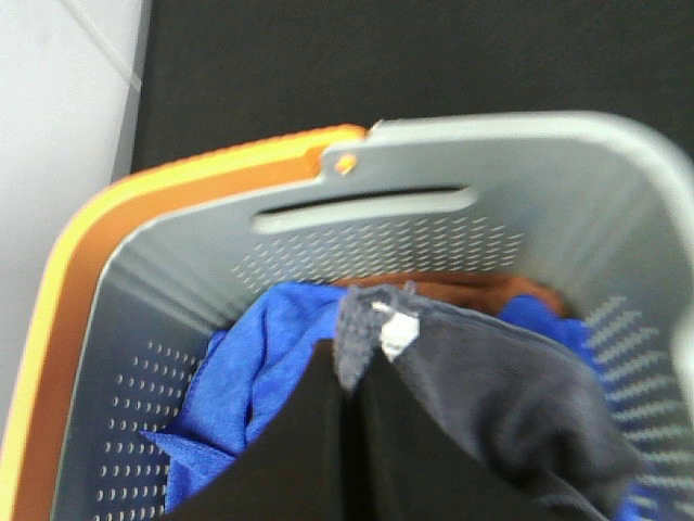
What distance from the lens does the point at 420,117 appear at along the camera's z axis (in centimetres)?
45.1

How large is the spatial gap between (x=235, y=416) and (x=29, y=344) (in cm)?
11.8

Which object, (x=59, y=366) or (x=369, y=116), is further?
(x=369, y=116)

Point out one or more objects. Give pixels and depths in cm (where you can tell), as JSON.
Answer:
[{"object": "towel", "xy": [489, 390]}, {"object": "small white tag", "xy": [396, 332]}, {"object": "basket", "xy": [434, 228], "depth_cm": 29.9}, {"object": "bright blue cloth", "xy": [251, 369], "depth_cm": 31.5}]

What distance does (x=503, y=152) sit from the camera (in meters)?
0.230

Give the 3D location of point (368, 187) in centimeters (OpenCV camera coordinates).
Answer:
(1.1, -2.4, 25.9)

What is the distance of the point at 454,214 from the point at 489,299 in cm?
8.9

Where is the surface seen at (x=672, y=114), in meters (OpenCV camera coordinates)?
(0.252, -0.094, 0.415)

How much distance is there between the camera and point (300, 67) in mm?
491

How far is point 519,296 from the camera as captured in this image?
1.082ft

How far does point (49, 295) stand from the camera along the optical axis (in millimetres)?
226

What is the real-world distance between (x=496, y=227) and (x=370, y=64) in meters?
0.244

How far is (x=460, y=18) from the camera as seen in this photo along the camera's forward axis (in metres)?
0.481

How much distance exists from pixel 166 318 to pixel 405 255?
146 millimetres

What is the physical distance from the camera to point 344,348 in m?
0.106

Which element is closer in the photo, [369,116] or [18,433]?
[18,433]

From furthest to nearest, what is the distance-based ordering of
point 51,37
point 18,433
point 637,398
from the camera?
point 51,37 → point 637,398 → point 18,433

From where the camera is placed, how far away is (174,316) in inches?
12.35
